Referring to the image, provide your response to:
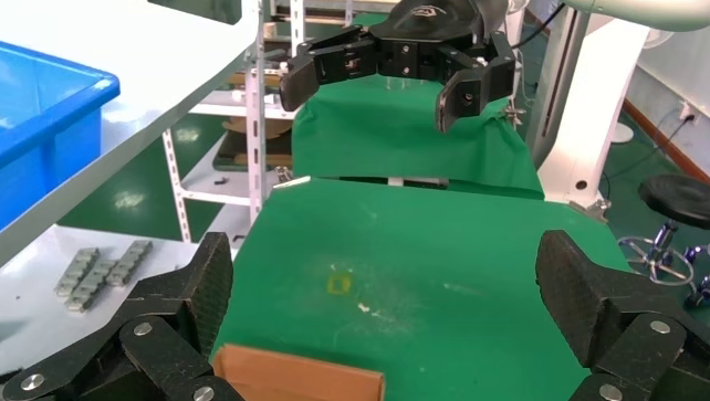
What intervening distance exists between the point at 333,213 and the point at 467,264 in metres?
0.234

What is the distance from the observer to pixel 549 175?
6.178ft

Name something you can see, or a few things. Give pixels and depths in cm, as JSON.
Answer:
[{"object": "box", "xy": [306, 391], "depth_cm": 50.5}]

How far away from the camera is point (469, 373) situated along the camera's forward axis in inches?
21.76

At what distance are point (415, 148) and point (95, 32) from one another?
870mm

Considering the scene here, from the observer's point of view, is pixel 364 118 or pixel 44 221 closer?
pixel 44 221

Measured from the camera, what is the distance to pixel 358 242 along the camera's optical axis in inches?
29.35

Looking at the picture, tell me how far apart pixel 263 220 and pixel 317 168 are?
59.4 cm

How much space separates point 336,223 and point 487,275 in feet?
0.812

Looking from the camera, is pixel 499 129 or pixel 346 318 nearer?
pixel 346 318

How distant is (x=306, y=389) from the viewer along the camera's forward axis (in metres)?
0.504

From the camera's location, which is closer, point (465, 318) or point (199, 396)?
point (199, 396)

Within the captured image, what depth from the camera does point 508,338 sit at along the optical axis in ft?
1.973

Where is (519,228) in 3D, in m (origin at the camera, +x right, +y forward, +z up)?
(0.275, 0.808, -0.047)

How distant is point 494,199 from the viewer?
88.6 centimetres

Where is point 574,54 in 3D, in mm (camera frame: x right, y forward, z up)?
(754, 1668, 501)

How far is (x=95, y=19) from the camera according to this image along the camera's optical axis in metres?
0.598

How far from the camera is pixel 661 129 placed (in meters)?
2.990
